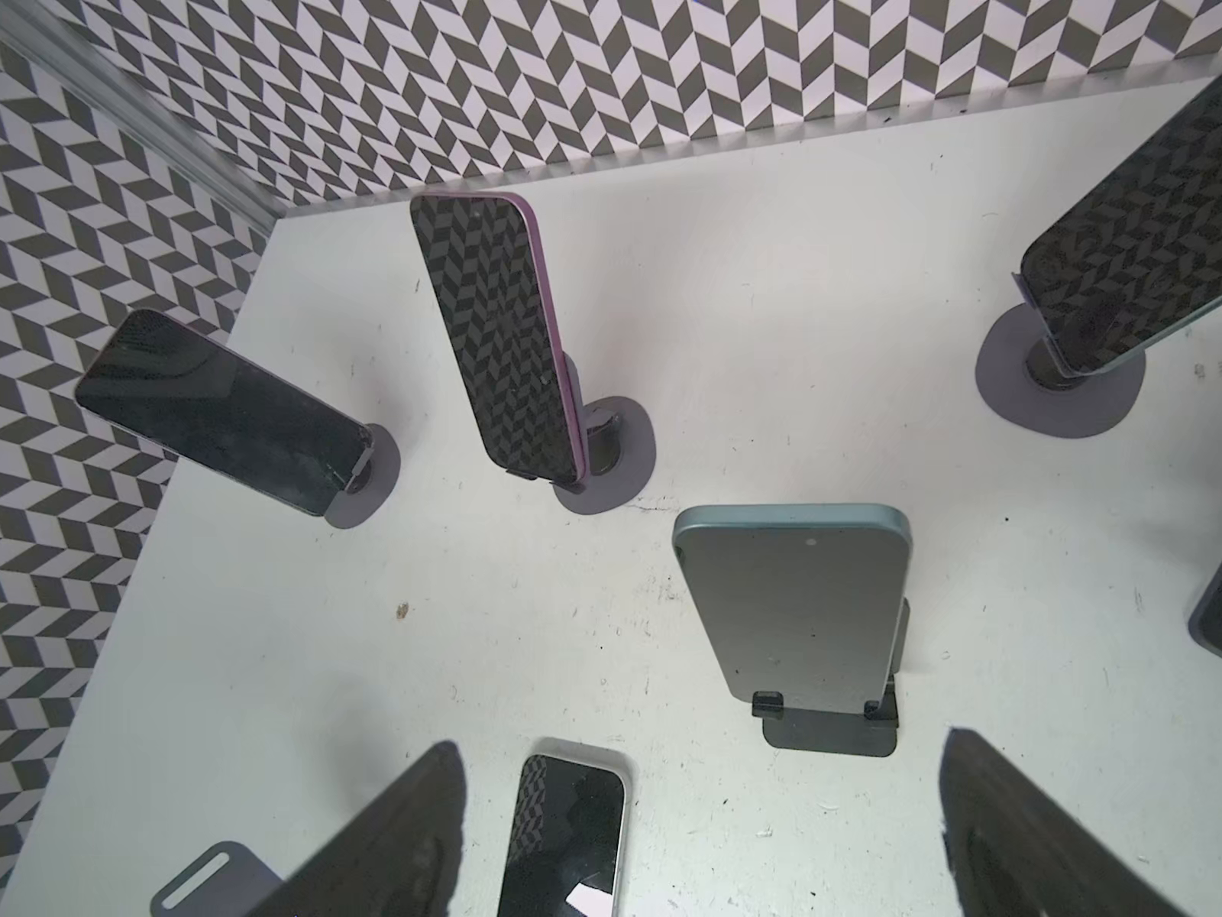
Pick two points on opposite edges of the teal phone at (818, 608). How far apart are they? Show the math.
Real size ~ 7.0 cm
Edge pixels: (696, 608), (902, 608)
Apparent size = 902 - 696 = 206 px
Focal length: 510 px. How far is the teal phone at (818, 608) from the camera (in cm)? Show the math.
Depth = focal length * real size / apparent size = 510 * 7.0 / 206 = 17.3 cm
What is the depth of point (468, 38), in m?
0.391
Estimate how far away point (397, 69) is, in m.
0.421
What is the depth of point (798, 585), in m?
0.169
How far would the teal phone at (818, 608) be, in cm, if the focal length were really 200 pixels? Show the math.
Depth = focal length * real size / apparent size = 200 * 7.0 / 206 = 6.8 cm
